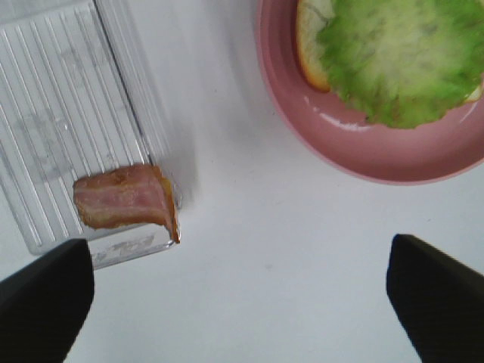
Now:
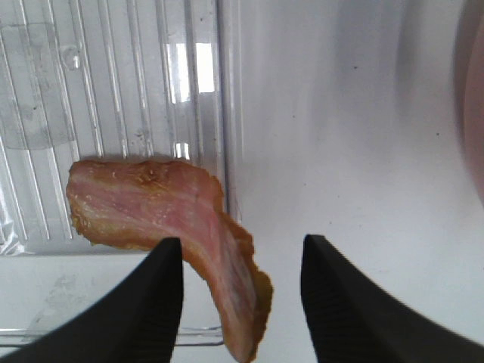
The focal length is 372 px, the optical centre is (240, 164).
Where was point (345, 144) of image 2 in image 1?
[224, 132]
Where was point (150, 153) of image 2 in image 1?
[117, 165]
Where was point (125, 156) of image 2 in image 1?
[103, 171]
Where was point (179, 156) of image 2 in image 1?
[134, 163]
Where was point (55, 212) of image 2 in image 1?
[69, 217]
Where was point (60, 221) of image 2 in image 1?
[73, 221]
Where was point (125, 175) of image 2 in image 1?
[105, 181]
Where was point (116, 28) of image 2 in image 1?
[83, 102]
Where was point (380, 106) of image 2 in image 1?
[235, 107]
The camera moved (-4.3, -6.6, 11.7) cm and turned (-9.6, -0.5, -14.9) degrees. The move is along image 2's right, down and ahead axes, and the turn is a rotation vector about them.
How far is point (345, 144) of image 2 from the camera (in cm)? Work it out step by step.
In image 1: (224, 132)
Lens distortion: small
Corrected for the turn = (224, 132) rotated by (9.6, 0.5, 14.9) degrees = (244, 66)
Parallax in x = 244 - 345 = -101 px
Pixels from centre = 244 - 240 = 4 px
Depth = (focal length × move right - pixels from centre × move ahead) / parallax = (372 × (-4.3) - 4 × 11.7) / (-101) = (-1599.6 - 46.8) / (-101) = -1646.4 / (-101) = 16.3 cm
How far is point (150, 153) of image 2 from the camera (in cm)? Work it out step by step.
In image 1: (117, 165)
Lens distortion: small
Corrected for the turn = (117, 165) rotated by (9.6, 0.5, 14.9) degrees = (130, 71)
Parallax in y = 71 - 153 = -82 px
Pixels from centre = 71 - 164 = -93 px
Depth = (focal length × move down - pixels from centre × move ahead) / parallax = (372 × (-6.6) - (-93) × 11.7) / (-82) = (-2455.2 - (-1088.1)) / (-82) = -1367.1 / (-82) = 16.7 cm
